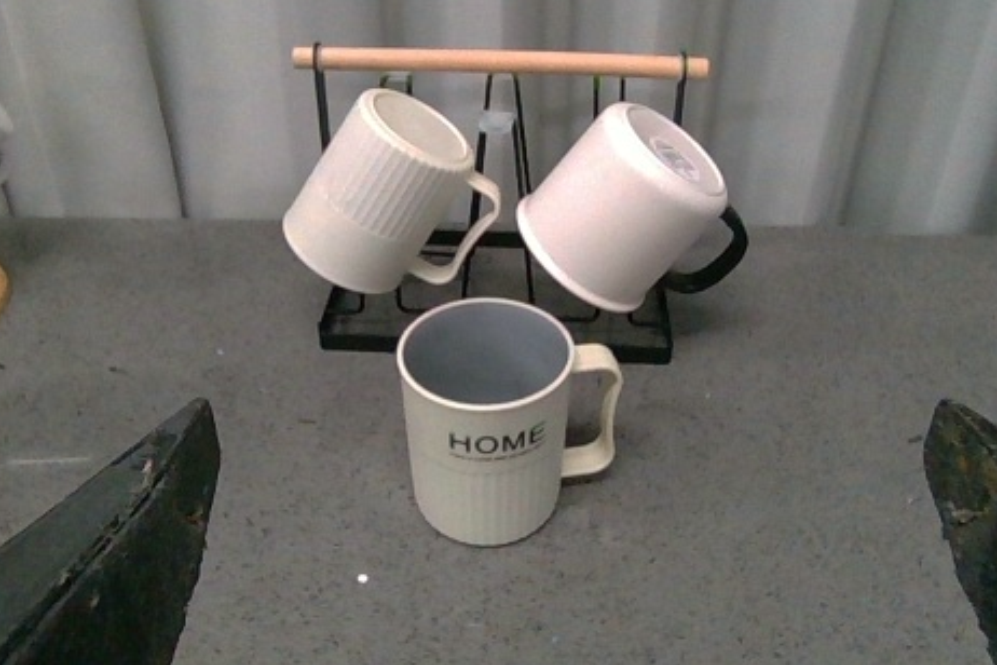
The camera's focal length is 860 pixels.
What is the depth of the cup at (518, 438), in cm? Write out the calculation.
Actual size: about 11.7 cm
Opposite edges: (501, 298), (530, 534)
Apparent size = sqrt((530 - 501)^2 + (534 - 298)^2) = 238 px
Distance = focal length * actual size / apparent size = 860 * 11.7 / 238 = 42.3 cm
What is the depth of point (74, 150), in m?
0.668
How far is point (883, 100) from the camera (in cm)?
68.8
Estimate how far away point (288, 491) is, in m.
0.454
